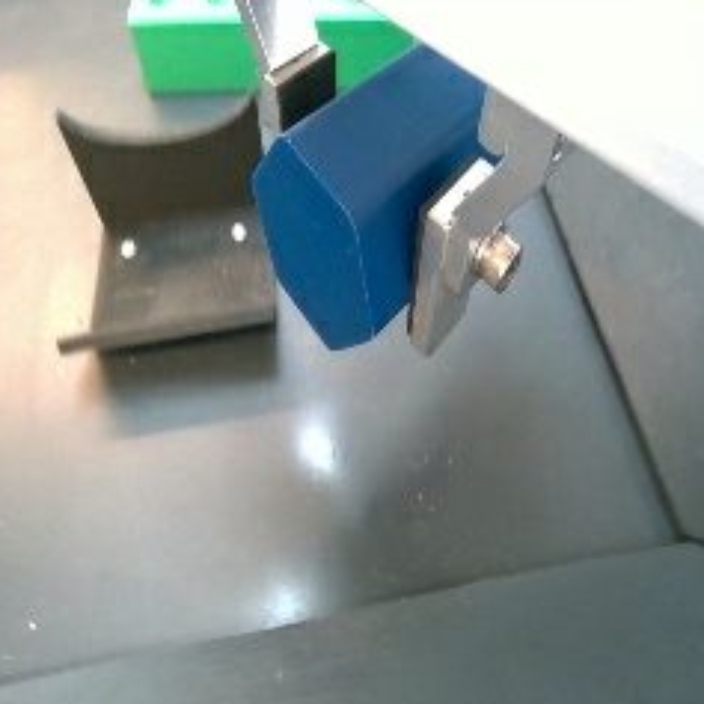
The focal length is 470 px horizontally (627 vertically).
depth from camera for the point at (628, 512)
25.5 centimetres

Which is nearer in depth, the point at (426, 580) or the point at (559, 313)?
the point at (426, 580)

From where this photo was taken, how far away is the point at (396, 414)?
27.8 centimetres

